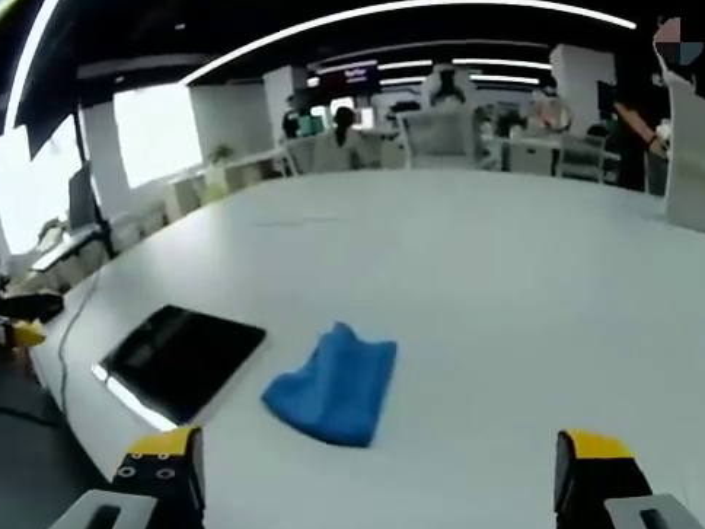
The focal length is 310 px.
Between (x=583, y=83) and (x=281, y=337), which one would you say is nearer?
(x=281, y=337)

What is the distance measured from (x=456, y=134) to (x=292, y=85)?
205.90 inches

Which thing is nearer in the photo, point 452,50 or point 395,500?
point 395,500

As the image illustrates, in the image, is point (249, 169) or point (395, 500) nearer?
point (395, 500)

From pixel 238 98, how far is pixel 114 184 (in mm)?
3098

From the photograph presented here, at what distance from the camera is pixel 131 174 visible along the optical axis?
376.6cm

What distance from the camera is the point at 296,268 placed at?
1.508ft

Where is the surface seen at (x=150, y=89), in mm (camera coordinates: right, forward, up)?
(-3414, 3754, 3062)

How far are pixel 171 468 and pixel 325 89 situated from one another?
10.843ft

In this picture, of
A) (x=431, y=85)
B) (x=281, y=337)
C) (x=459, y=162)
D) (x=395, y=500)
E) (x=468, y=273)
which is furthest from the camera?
(x=431, y=85)

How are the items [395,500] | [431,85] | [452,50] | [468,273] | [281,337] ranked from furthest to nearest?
[452,50] > [431,85] > [468,273] > [281,337] > [395,500]

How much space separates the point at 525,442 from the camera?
162 millimetres

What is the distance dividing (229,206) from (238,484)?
0.993m

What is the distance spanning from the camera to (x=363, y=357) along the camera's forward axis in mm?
249

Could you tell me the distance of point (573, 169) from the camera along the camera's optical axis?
2.222 meters

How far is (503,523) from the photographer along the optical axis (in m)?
0.114

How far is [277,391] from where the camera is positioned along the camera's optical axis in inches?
8.80

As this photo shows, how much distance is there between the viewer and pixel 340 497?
152 mm

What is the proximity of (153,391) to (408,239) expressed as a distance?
42.5 centimetres

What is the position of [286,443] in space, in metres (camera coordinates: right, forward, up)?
(-0.050, 0.194, -0.130)

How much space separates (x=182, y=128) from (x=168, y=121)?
0.334 meters

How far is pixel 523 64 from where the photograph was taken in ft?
14.647

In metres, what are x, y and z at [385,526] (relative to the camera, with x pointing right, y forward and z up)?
(0.017, 0.130, -0.152)
